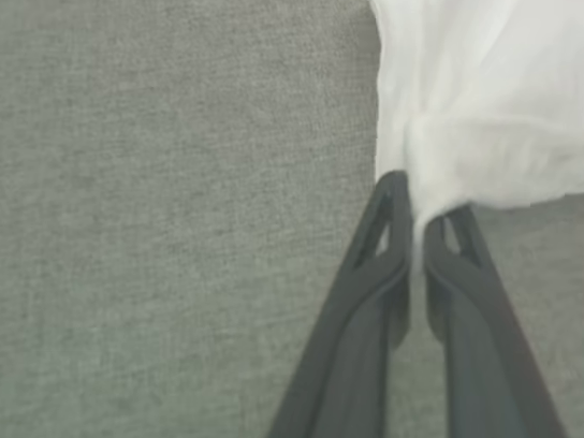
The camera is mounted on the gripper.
**Question:** What's the depth to the spot at pixel (533, 232) in cm? Leave out the unit.
**Answer:** 15.3

**Question:** Give me the range from the camera to the spot at pixel (578, 141). (Unit: cm) Leave out the unit.
**Answer:** 13.4

**Question:** Please tell me the depth of the spot at pixel (180, 431) as seen from the camera. (Unit: cm) Leave out the unit.
**Answer:** 15.3

**Question:** From the spot at pixel (180, 431), how far is the spot at pixel (533, 232) in cm? Leave out the unit.
**Answer:** 11.1

**Question:** How much distance lies between the spot at pixel (192, 154) and the spot at pixel (279, 225), point to point in cm? Leave out the unit.
**Answer:** 3.8

**Question:** how far away is the spot at pixel (192, 154) from the camera in this shot
(Unit: cm) Leave out the unit.
**Answer:** 18.0

